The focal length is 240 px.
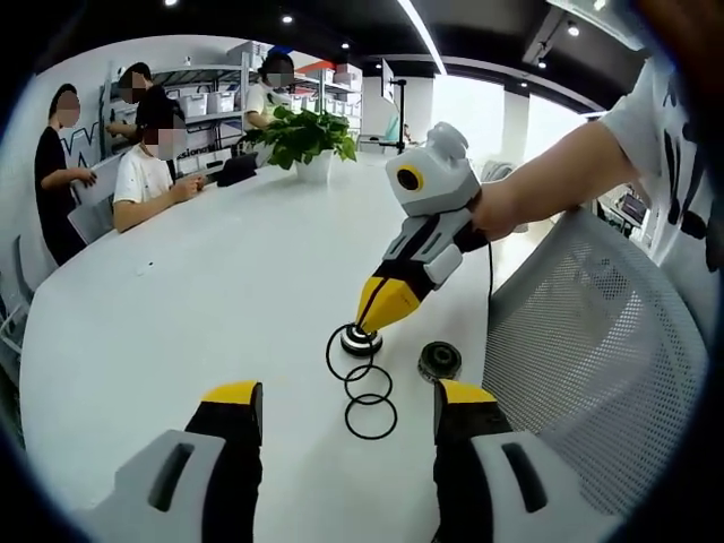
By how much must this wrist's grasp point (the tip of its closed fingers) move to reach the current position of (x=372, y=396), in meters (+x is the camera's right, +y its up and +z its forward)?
(0.008, -0.050, 0.083)

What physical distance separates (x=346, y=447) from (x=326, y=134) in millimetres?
827

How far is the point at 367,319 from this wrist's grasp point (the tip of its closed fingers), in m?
0.074

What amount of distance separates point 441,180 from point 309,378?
21.6 centimetres

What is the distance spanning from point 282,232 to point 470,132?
488.5cm

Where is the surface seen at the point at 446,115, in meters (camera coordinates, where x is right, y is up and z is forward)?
(1.730, 3.210, 3.779)

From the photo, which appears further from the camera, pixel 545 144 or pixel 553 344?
pixel 545 144

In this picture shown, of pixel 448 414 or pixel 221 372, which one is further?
pixel 221 372

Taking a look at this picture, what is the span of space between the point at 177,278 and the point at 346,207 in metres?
0.439

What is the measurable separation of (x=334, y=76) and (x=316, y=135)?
12.203 ft

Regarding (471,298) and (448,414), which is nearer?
(448,414)

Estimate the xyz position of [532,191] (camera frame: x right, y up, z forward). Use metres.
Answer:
(0.197, 0.097, 0.209)

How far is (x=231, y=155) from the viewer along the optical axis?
7.018 ft

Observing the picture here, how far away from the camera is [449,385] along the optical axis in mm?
100

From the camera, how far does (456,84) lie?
3.406 metres

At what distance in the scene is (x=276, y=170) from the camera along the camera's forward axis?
114.5 centimetres

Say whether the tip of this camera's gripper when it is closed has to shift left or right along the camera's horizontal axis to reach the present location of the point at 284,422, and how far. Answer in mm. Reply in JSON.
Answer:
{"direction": "left", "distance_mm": 68}

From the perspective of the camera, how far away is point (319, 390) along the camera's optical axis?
20.1cm

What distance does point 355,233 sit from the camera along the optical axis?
1.559 feet

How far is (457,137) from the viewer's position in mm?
173

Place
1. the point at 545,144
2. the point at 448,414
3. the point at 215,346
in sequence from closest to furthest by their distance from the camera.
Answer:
the point at 448,414 < the point at 215,346 < the point at 545,144

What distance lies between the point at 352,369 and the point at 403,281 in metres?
0.105

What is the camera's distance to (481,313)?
28.9cm

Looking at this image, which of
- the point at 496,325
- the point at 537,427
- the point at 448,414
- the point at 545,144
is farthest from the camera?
the point at 545,144

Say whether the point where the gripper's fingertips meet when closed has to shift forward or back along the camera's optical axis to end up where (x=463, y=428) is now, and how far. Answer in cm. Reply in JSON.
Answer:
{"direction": "back", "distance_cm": 4.5}

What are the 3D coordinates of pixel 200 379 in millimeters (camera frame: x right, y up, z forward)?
(-166, -108, 194)

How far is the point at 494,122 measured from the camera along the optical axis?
3.471m
